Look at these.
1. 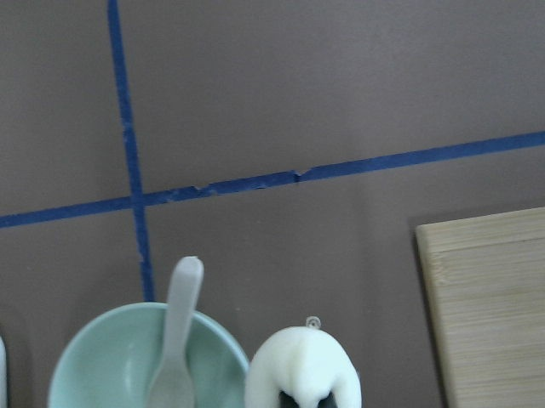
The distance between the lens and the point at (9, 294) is 0.321 meters.
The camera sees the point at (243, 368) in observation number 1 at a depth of 0.251 meters.
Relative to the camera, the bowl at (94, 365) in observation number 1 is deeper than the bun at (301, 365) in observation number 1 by 0.060 meters.
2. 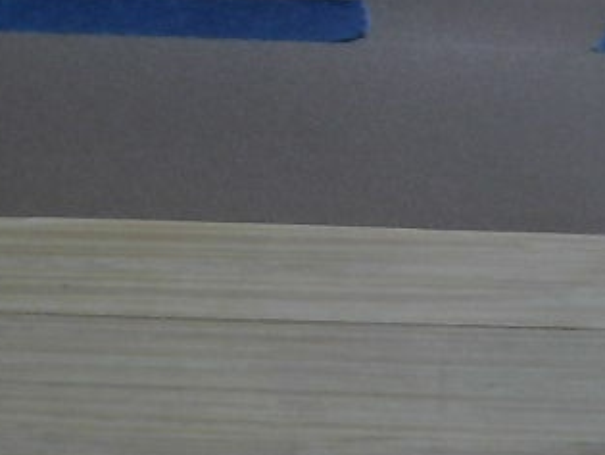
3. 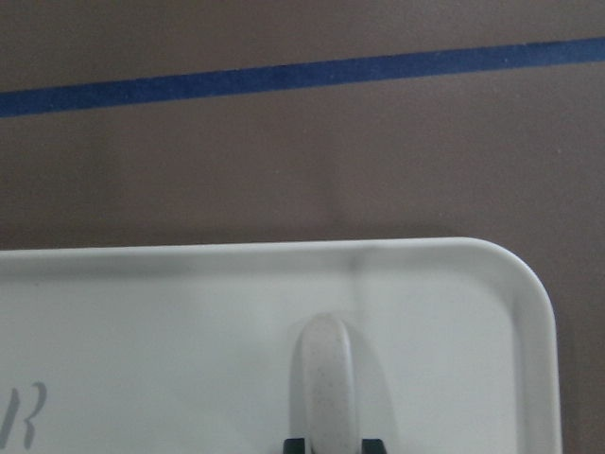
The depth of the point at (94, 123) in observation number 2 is 0.201 meters.
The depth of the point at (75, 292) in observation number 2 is 0.180 meters.
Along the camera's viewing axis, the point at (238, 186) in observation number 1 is 0.306 meters out.
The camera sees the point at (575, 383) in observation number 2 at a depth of 0.176 meters.
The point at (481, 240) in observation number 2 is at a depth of 0.181 meters.
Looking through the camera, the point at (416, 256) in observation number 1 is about 0.287 meters away.
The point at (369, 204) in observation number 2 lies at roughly 0.197 meters from the camera.
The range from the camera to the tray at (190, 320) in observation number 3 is 0.165 meters.
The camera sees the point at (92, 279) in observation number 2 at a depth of 0.180 meters.
